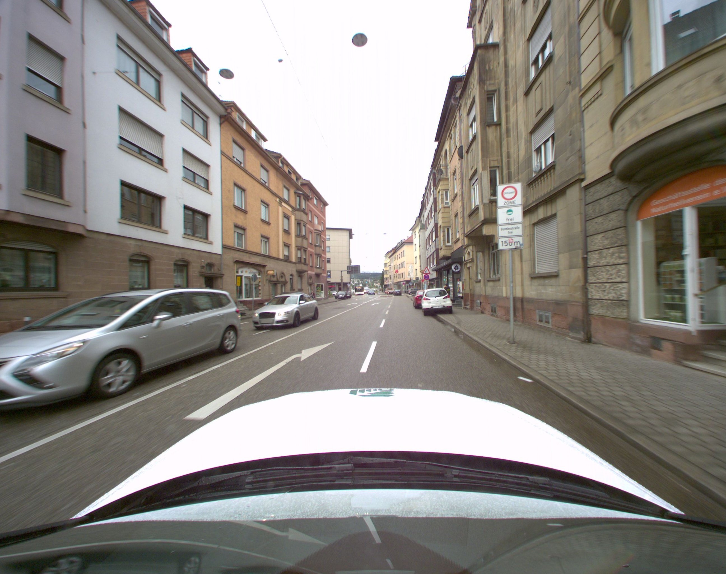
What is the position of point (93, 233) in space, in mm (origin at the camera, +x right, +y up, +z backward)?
(-11206, 2087, -11086)

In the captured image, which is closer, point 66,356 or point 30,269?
point 66,356

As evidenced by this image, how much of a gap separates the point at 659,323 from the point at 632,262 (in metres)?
1.28

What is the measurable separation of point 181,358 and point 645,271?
9.55m

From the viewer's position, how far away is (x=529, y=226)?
965cm

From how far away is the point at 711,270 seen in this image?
4758mm

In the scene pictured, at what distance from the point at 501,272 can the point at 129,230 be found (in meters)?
16.9

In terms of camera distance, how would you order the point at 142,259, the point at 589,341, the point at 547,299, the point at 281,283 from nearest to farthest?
the point at 589,341 < the point at 547,299 < the point at 142,259 < the point at 281,283

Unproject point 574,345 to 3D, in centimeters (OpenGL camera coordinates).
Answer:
(491, -142, -645)

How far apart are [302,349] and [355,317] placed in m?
8.30

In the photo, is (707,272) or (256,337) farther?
(256,337)

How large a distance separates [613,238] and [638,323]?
1794 mm

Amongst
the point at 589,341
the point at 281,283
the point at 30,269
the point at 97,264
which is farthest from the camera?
the point at 281,283

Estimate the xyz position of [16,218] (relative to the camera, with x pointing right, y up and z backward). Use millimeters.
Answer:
(-10754, 2016, -8298)

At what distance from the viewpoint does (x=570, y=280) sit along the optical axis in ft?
24.1

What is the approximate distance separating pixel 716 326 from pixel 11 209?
17255mm

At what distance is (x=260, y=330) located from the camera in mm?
10910

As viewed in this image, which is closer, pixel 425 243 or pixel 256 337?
pixel 256 337

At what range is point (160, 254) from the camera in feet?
46.5

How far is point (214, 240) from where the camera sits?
18.3m

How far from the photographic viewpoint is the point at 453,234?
72.9 feet

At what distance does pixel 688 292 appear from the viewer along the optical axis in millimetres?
4613

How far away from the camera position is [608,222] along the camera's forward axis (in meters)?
6.03
